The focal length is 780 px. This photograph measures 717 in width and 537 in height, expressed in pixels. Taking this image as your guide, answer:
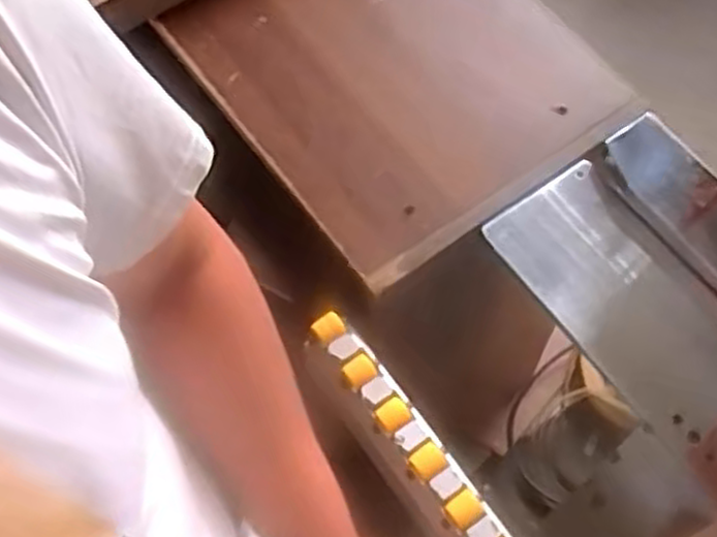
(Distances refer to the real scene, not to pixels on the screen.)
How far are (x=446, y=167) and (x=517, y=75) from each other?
0.447ft

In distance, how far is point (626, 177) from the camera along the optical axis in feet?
2.452

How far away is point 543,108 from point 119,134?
1.795 feet

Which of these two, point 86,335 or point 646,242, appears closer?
point 86,335

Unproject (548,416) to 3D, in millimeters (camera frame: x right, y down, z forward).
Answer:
(397, 309, 1579)

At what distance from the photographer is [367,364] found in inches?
27.08

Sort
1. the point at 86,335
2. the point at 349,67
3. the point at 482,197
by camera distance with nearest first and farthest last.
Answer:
the point at 86,335 < the point at 482,197 < the point at 349,67

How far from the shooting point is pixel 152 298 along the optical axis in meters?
0.457

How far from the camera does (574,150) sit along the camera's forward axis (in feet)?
2.528

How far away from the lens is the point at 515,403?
4.978ft

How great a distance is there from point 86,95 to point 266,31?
1.870 feet

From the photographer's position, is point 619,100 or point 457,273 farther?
point 457,273

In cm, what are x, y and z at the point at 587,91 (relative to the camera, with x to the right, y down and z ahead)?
(23.5, -17.9, 79.3)

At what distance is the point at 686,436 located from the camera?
0.654 m

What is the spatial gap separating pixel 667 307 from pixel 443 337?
901 mm

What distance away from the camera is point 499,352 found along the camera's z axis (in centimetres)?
153.5

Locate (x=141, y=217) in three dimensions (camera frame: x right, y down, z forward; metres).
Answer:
(-0.100, -0.023, 0.371)

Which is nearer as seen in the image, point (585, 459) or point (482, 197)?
point (482, 197)

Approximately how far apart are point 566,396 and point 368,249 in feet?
3.148

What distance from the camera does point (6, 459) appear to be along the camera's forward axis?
248 millimetres

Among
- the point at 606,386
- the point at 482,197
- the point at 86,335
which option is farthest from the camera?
the point at 606,386

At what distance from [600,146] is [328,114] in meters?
0.276

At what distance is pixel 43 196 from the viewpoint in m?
0.276
